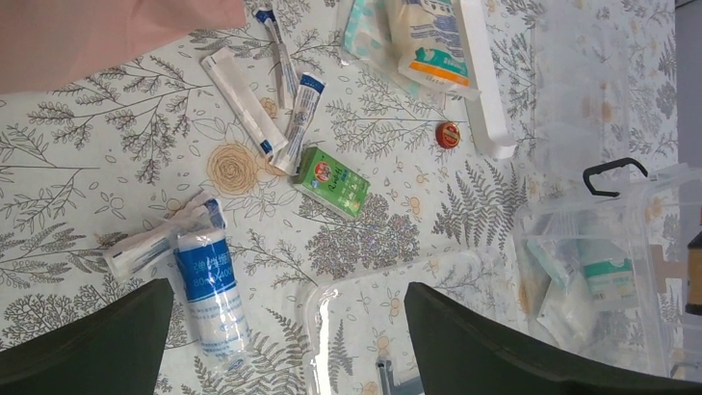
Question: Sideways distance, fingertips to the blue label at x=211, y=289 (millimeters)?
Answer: 52 mm to the left

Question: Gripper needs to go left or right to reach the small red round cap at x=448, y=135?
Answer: right

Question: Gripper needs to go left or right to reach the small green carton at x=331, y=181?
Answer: right

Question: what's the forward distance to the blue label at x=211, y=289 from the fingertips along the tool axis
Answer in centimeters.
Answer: roughly 6.2 cm

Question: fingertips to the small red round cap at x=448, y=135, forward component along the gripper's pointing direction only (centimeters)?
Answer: roughly 25.3 cm

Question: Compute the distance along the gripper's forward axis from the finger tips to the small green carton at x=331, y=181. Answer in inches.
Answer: roughly 6.3 in

